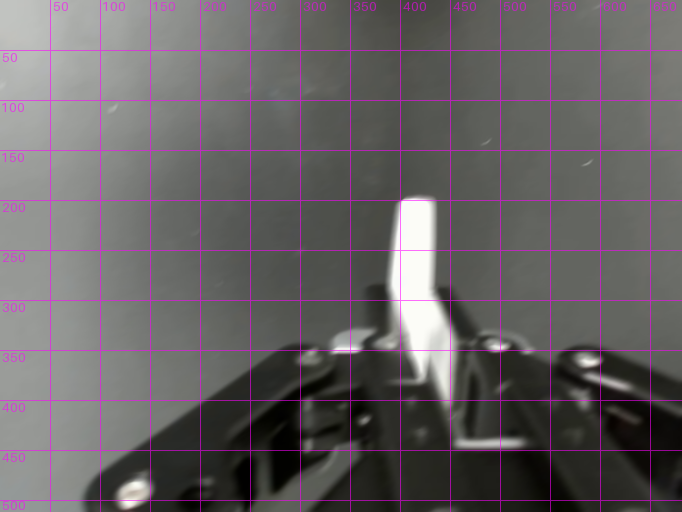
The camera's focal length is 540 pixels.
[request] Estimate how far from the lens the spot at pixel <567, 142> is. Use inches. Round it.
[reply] I'd say 13 inches.
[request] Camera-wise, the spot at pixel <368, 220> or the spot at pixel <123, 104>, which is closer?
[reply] That's the spot at pixel <123, 104>.
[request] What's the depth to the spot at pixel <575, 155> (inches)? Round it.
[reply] Close to 13 inches.
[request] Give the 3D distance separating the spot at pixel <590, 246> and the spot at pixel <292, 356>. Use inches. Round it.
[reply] Somewhere around 11 inches.
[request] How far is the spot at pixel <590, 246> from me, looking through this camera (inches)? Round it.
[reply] Approximately 14 inches.
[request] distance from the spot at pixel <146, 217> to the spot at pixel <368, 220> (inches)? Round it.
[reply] Just about 4 inches.
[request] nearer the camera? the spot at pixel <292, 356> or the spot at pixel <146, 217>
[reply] The spot at pixel <292, 356>.
